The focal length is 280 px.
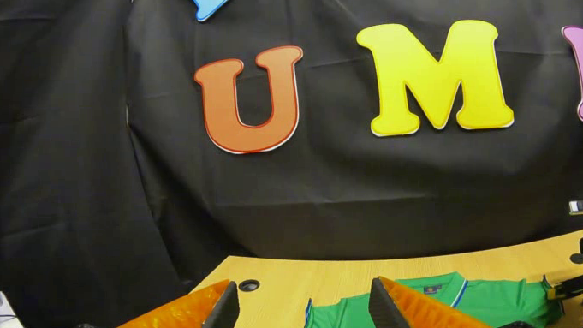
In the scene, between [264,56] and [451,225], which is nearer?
[451,225]

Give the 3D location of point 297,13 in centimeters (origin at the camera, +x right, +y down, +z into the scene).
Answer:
(0.8, -43.7, 60.0)

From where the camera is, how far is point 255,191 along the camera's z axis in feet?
2.265

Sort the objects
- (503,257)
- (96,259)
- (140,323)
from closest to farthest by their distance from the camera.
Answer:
(140,323), (503,257), (96,259)

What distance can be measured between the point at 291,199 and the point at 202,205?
25.6 cm

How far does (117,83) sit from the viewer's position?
66.1 cm

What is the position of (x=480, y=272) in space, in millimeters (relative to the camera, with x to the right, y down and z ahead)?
(415, 271, 452)

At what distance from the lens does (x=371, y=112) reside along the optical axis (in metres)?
0.575

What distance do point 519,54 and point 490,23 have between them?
0.345 ft

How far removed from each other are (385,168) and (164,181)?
0.595 metres

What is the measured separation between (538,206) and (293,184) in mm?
642

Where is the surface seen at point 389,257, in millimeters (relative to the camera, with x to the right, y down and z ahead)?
(246, 269, 625)

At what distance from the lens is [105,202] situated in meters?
0.616

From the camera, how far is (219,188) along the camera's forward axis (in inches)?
28.25

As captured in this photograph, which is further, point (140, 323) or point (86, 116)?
point (86, 116)

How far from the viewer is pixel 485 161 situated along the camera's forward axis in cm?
49.5

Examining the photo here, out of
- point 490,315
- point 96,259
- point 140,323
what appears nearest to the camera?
point 140,323

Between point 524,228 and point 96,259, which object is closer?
point 524,228

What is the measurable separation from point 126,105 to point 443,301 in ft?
3.154

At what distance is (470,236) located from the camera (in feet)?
1.797

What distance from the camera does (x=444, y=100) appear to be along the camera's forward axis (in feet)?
1.674

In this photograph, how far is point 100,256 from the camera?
57.3 cm

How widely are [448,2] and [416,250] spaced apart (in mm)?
706
